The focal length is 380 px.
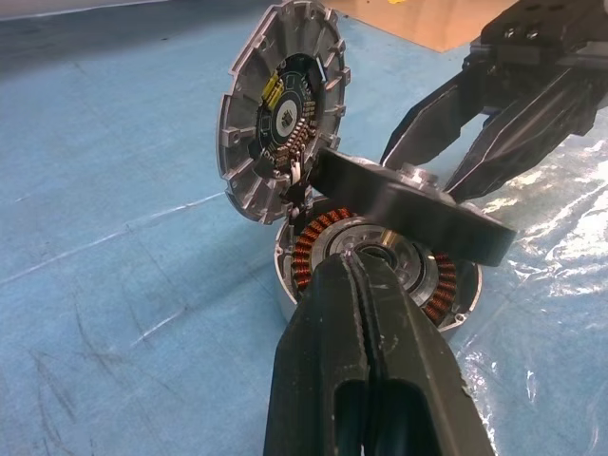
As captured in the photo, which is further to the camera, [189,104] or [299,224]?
[189,104]

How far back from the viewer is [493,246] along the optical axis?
0.128 m

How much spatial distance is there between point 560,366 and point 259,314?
0.465 ft

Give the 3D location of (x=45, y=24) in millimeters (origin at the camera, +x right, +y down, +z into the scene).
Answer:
(-318, -257, 454)

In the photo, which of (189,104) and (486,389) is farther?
(189,104)

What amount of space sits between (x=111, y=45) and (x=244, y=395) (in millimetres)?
432

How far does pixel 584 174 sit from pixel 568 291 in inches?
4.77

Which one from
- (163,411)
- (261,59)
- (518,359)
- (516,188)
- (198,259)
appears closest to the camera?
(261,59)

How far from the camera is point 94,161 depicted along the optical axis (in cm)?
26.8

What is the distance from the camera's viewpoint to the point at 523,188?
258 mm

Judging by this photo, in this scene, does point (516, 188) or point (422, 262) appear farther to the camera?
point (516, 188)

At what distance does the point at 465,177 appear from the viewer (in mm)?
135

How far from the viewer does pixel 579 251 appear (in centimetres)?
21.9

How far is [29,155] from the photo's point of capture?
0.272 m

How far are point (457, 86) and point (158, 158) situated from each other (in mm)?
204

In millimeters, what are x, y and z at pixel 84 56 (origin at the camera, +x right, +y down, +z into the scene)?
(-235, -189, 396)

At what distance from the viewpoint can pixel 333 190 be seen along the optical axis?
0.136m

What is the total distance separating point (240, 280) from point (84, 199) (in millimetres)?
125

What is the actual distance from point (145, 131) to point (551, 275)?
29.9 cm

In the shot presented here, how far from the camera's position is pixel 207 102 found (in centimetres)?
33.3

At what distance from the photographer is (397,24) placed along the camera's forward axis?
480mm

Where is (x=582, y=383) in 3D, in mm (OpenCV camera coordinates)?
(125, 67, 164)

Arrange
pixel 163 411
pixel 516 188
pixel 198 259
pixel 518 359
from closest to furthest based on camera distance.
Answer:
pixel 163 411 < pixel 518 359 < pixel 198 259 < pixel 516 188
